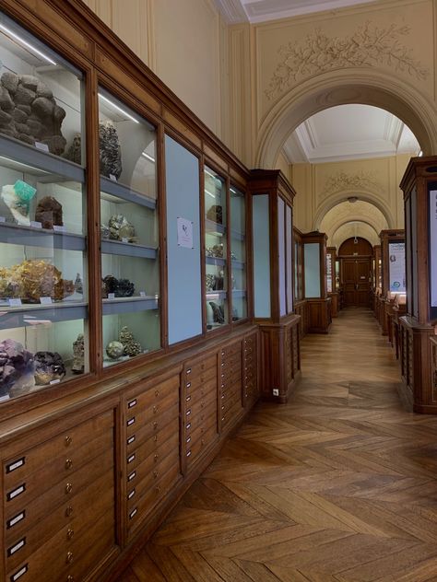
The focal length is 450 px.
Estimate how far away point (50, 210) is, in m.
2.109
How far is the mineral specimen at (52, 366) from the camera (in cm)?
204.5
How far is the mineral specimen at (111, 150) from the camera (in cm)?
264.5
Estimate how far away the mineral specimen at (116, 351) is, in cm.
264.6
